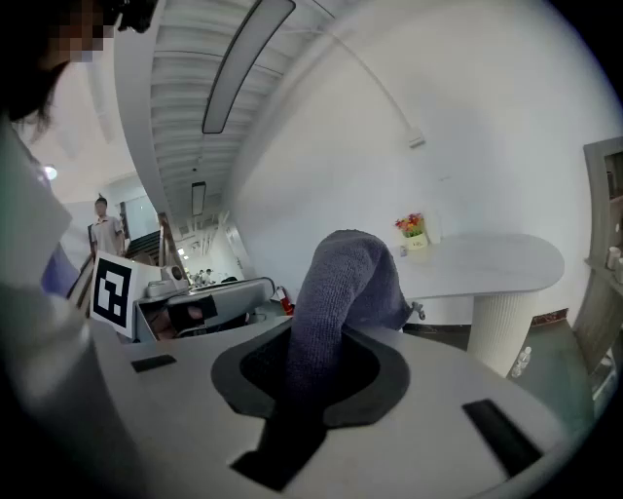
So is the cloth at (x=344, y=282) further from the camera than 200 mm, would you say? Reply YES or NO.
NO
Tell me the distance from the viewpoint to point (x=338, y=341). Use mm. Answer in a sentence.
The distance between the lens and point (x=338, y=341) is 79 mm.
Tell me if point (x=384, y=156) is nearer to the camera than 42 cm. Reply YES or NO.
NO
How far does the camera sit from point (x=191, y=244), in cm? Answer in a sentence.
Seen from the camera, point (x=191, y=244) lies at a depth of 369.9 cm.
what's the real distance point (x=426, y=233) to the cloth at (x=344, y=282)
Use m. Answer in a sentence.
As the crow flies, point (x=426, y=233) to the cloth at (x=344, y=282) is 0.859 m.
